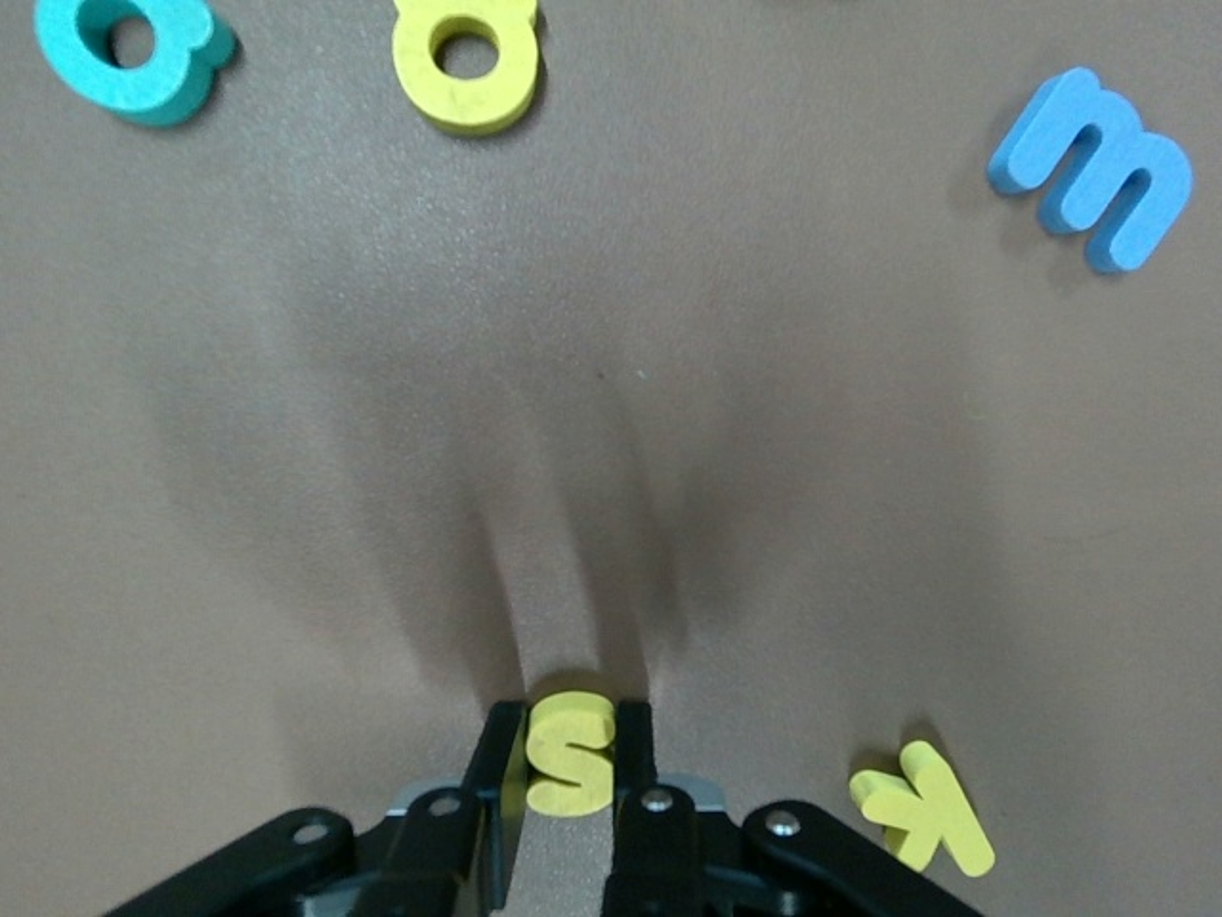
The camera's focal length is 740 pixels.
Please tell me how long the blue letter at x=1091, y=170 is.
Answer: 3.8 cm
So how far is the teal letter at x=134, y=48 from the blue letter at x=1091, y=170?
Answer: 17.7 cm
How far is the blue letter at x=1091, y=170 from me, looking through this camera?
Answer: 14.2 cm
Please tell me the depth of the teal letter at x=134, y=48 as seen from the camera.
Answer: 12.8 cm
